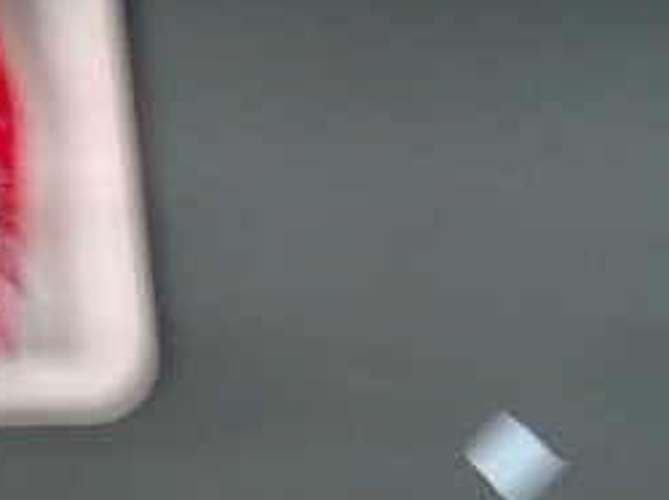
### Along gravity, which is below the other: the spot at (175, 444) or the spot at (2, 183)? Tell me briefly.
It's the spot at (175, 444).

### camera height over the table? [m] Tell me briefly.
It's 0.451 m up.

